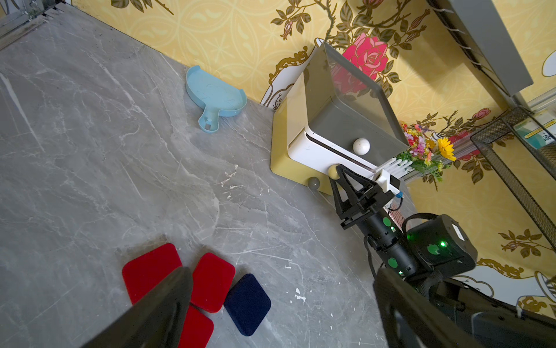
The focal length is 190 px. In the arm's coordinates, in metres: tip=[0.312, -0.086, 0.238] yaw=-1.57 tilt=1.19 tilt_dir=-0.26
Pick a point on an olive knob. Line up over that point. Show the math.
Olive knob: pixel (332, 172)
Spot straight below the gripper: (189, 306)
Offset right in the image ≈ 0.208 m
Offset up in the image ≈ 0.217 m
Image right, in the arm's axes = (cos(yaw), sin(yaw)) = (cos(-1.57), sin(-1.57)) = (0.001, -1.000)
Image up, in the arm's axes = (-sin(yaw), cos(yaw)) = (1.000, 0.001)
Move = offset right × image right + offset up × image up = 0.208 × (0.001, -1.000) + 0.217 × (1.000, 0.001) = (0.217, -0.208) m
Target = tip + move = (0.312, -0.086) + (0.217, -0.208) = (0.529, -0.294) m
Distance to move = √(0.217² + (-0.208)²) = 0.301 m
Lined up to begin with (within 0.02 m)? 0.301 ≥ 0.02, so no
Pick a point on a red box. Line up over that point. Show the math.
Red box: pixel (147, 268)
Spot straight below the gripper: (189, 306)
Offset right in the image ≈ -0.059 m
Offset up in the image ≈ 0.035 m
Image right, in the arm's axes = (cos(yaw), sin(yaw)) = (cos(-1.57), sin(-1.57)) = (0.001, -1.000)
Image up, in the arm's axes = (-sin(yaw), cos(yaw)) = (1.000, 0.001)
Move = offset right × image right + offset up × image up = -0.059 × (0.001, -1.000) + 0.035 × (1.000, 0.001) = (0.035, 0.059) m
Target = tip + move = (0.312, -0.086) + (0.035, 0.059) = (0.347, -0.027) m
Distance to move = √(0.035² + 0.059²) = 0.069 m
Lined up to begin with (within 0.02 m)? 0.069 ≥ 0.02, so no
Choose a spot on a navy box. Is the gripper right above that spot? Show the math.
Navy box: pixel (246, 302)
Spot straight below the gripper: (189, 306)
Offset right in the image ≈ 0.075 m
Offset up in the image ≈ 0.006 m
Image right, in the arm's axes = (cos(yaw), sin(yaw)) = (cos(-1.57), sin(-1.57)) = (0.001, -1.000)
Image up, in the arm's axes = (-sin(yaw), cos(yaw)) = (1.000, 0.001)
Move = offset right × image right + offset up × image up = 0.075 × (0.001, -1.000) + 0.006 × (1.000, 0.001) = (0.006, -0.075) m
Target = tip + move = (0.312, -0.086) + (0.006, -0.075) = (0.318, -0.161) m
Distance to move = √(0.006² + (-0.075)²) = 0.075 m
Lined up (within 0.02 m)? 0.075 ≥ 0.02, so no
